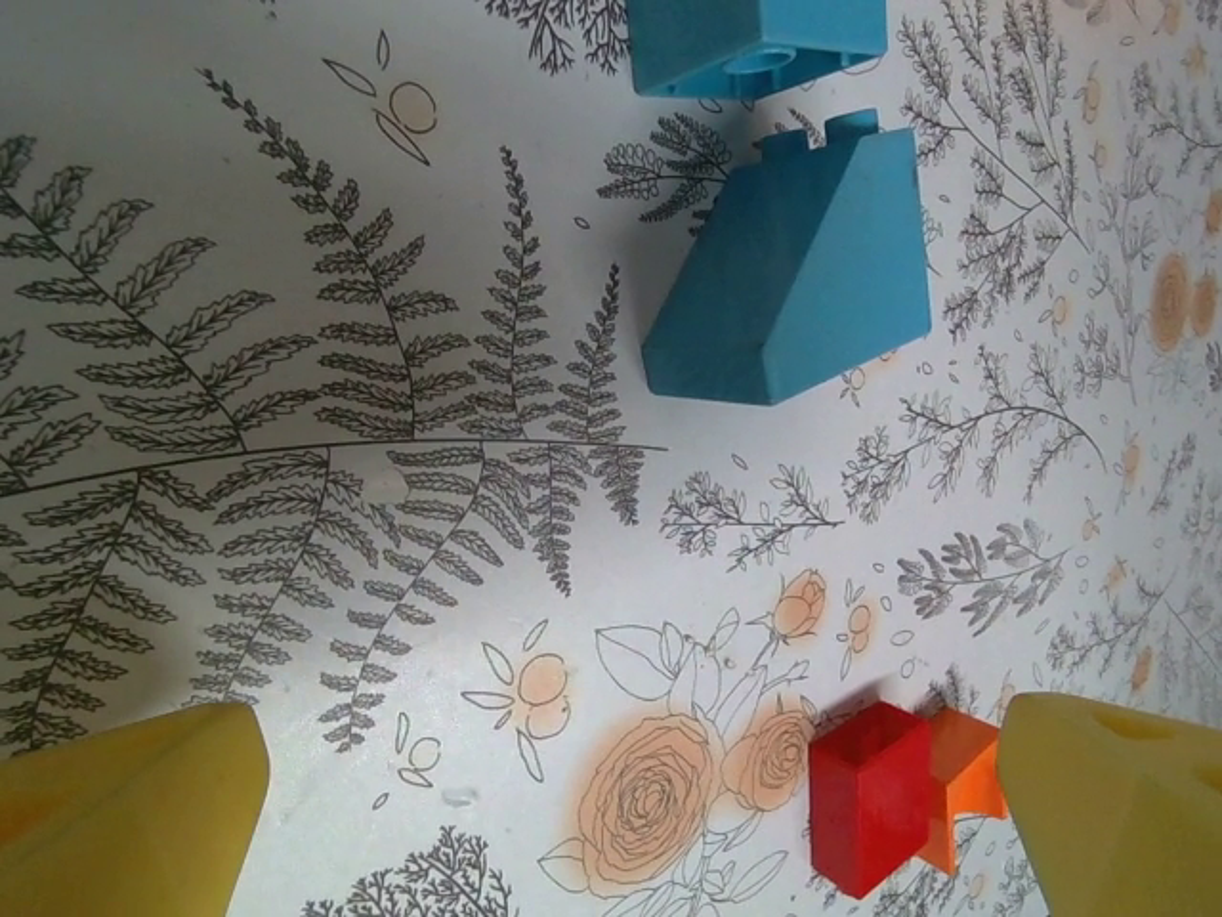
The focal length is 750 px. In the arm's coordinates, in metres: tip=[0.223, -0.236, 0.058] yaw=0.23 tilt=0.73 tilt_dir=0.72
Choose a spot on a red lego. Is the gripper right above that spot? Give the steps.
Red lego: pixel (877, 791)
Where the gripper would land: (470, 633)
Offset right in the image ≈ 0.101 m
Offset up in the image ≈ -0.062 m
Image right, in the arm's axes = (cos(yaw), sin(yaw)) = (cos(0.23), sin(0.23)) = (0.974, 0.228)
Image up, in the arm's axes = (-sin(yaw), cos(yaw)) = (-0.228, 0.974)
Move = offset right × image right + offset up × image up = 0.101 × (0.974, 0.228) + (-0.062) × (-0.228, 0.974) = (0.113, -0.037) m
New position = tip + move = (0.223, -0.236) + (0.113, -0.037) = (0.336, -0.273) m
Length of the move = √(0.113² + (-0.037)²) = 0.119 m
Lined up (within 0.02 m)? 0.119 ≥ 0.02, so no
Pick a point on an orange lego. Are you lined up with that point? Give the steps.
Orange lego: pixel (959, 780)
Where the gripper would land: (470, 633)
Offset right in the image ≈ 0.134 m
Offset up in the image ≈ -0.069 m
Image right, in the arm's axes = (cos(yaw), sin(yaw)) = (cos(0.23), sin(0.23)) = (0.974, 0.228)
Image up, in the arm's axes = (-sin(yaw), cos(yaw)) = (-0.228, 0.974)
Move = offset right × image right + offset up × image up = 0.134 × (0.974, 0.228) + (-0.069) × (-0.228, 0.974) = (0.146, -0.037) m
New position = tip + move = (0.223, -0.236) + (0.146, -0.037) = (0.369, -0.273) m
Length of the move = √(0.146² + (-0.037)²) = 0.151 m
Lined up (within 0.02 m)? 0.151 ≥ 0.02, so no
